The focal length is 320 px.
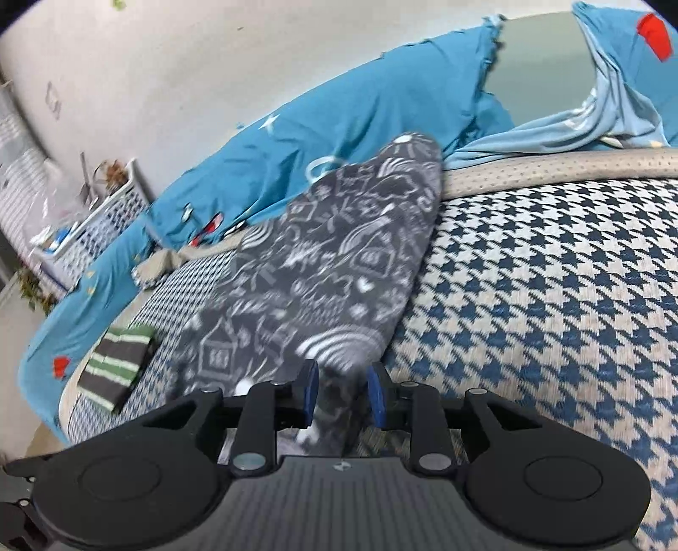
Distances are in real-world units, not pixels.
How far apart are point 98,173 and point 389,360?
1.124m

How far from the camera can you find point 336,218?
0.269 m

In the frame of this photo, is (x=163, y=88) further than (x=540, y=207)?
Yes

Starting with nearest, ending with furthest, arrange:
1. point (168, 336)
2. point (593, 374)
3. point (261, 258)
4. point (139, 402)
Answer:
1. point (593, 374)
2. point (261, 258)
3. point (139, 402)
4. point (168, 336)

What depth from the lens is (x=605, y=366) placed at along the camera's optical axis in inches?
5.08

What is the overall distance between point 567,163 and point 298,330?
289 millimetres

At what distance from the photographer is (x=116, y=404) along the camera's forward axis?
365mm

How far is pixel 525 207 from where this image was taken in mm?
242

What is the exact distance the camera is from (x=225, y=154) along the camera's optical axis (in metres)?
0.506

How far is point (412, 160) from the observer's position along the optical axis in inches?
10.62

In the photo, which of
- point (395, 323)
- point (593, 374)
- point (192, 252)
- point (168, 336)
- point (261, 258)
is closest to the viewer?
point (593, 374)

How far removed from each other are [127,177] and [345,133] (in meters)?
0.791

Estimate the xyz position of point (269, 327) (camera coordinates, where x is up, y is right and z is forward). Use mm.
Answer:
(-23, -52, 223)

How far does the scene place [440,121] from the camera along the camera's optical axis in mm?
300

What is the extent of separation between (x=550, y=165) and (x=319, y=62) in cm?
36.6

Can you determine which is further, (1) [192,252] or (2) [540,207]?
(1) [192,252]

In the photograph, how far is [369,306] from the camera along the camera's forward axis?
212mm

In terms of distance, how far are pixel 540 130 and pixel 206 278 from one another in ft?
1.800

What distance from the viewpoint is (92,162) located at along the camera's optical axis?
2.843ft

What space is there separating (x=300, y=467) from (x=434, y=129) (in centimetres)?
35.2

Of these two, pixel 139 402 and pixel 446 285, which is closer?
pixel 446 285

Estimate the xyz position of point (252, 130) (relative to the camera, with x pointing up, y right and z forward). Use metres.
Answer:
(0.270, -0.147, 0.457)

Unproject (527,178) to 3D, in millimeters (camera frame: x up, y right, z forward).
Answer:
(115, 182, 257)
